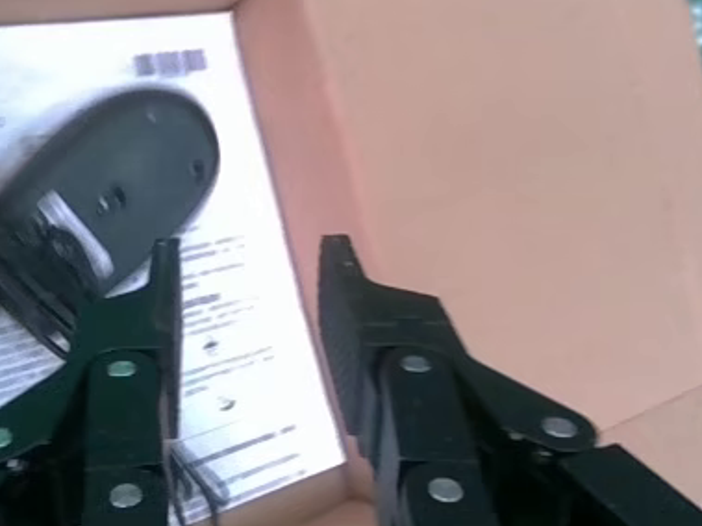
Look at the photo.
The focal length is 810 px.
Is the spot at pixel [286, 4] or is the mouse at [130, 160] the farther one from the camera?
The spot at pixel [286, 4]
From where this photo was taken, how far away is the spot at pixel [399, 130] in centimetres? Roughly is fine.
35 centimetres
How much distance separates the camera from the spot at pixel [376, 310] in centimetres? Roughly is fine.
12 centimetres
